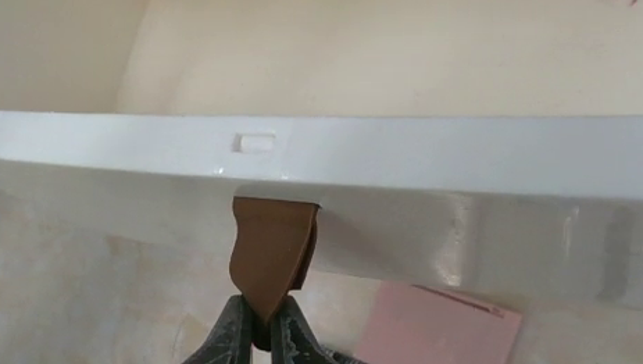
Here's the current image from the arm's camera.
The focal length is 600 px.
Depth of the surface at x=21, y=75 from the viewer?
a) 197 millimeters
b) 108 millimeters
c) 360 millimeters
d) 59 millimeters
a
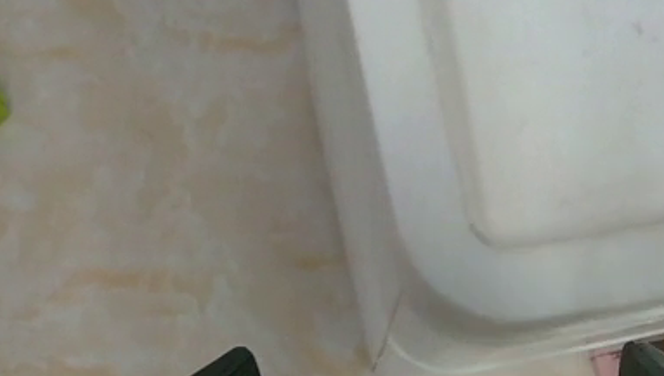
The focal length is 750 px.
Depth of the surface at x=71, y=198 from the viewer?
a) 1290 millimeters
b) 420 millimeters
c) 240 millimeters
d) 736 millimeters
b
